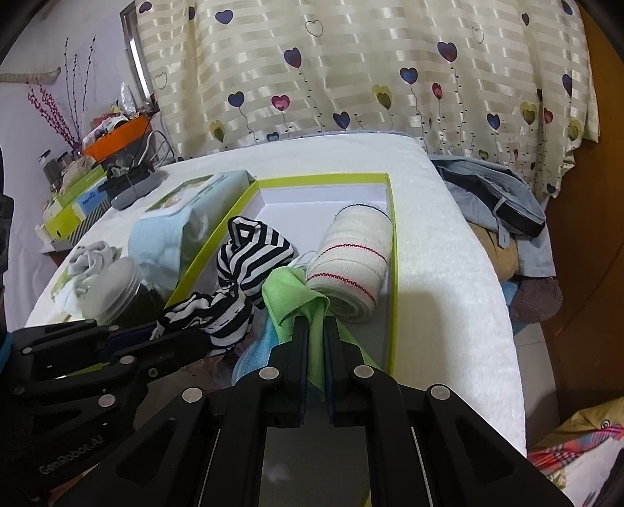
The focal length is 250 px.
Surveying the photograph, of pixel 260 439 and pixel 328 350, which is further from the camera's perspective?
pixel 328 350

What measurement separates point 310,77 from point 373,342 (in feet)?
2.164

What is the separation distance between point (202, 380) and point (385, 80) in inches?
27.73

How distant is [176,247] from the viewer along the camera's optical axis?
184 millimetres

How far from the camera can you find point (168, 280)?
0.591 ft

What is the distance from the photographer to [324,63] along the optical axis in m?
0.476

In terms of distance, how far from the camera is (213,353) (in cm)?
11.8

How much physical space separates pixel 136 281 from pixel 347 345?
16.0 centimetres

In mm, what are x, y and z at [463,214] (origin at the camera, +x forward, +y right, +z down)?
(466, 332, -88)

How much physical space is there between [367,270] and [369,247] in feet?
0.051

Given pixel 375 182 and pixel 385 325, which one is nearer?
pixel 385 325

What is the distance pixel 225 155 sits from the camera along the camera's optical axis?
0.505 metres

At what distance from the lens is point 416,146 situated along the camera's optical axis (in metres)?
0.377

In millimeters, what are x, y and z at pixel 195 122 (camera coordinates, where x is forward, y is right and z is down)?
(588, -338, -385)

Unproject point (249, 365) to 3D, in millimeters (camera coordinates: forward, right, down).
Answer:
(123, -34, 61)

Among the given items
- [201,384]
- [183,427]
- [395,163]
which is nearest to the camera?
[183,427]

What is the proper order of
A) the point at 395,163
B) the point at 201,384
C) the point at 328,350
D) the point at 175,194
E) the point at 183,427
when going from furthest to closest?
the point at 395,163 → the point at 175,194 → the point at 201,384 → the point at 328,350 → the point at 183,427

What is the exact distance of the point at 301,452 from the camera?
4.01 inches

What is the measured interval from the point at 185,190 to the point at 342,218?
165mm

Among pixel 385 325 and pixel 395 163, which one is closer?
pixel 385 325

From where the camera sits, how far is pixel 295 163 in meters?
0.381

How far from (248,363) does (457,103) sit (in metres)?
0.785
